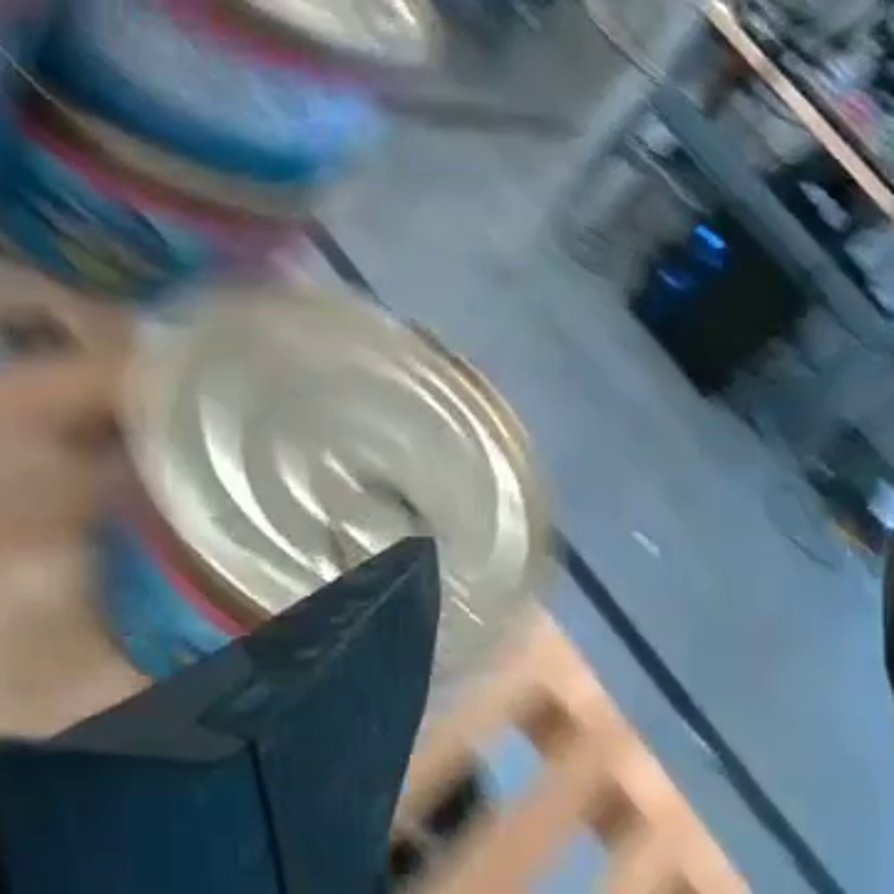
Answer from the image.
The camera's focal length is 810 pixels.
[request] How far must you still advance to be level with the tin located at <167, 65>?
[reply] 6.8 centimetres
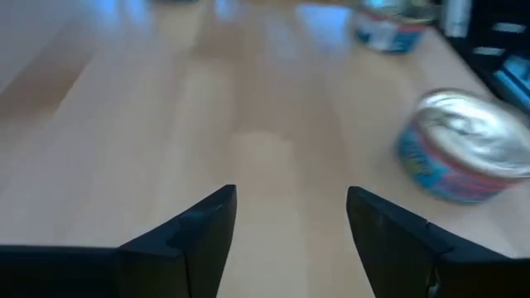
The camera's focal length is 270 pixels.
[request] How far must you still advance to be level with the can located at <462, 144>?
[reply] 7.1 centimetres
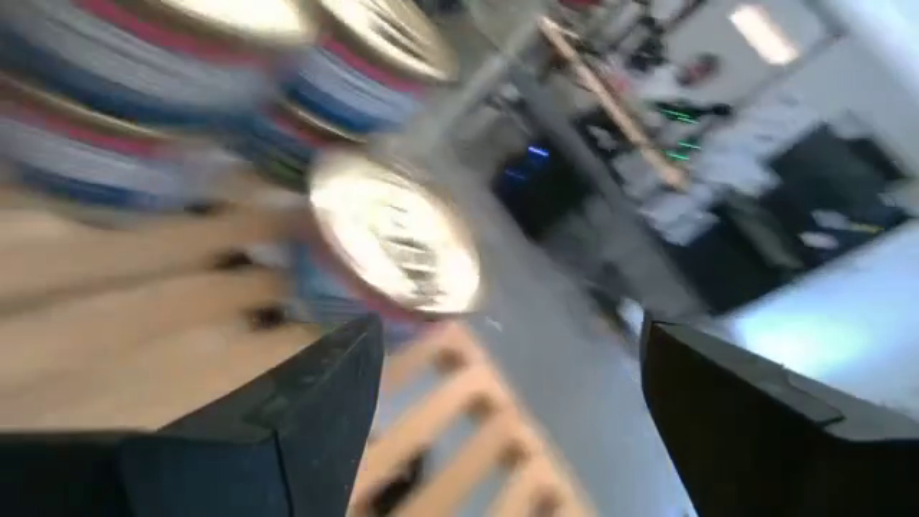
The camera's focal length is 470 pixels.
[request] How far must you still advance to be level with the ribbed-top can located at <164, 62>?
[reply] 3.7 centimetres
